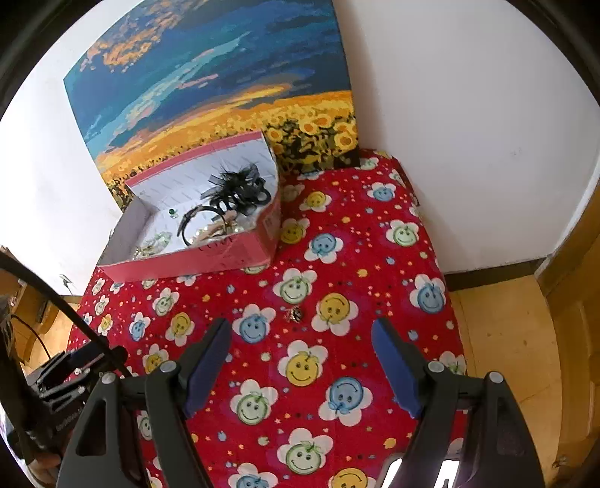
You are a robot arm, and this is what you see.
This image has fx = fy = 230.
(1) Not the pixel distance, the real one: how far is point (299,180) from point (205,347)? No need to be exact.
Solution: Approx. 28 cm.
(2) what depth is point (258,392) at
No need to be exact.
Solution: Approx. 16 cm.
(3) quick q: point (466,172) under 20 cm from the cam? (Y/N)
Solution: N.
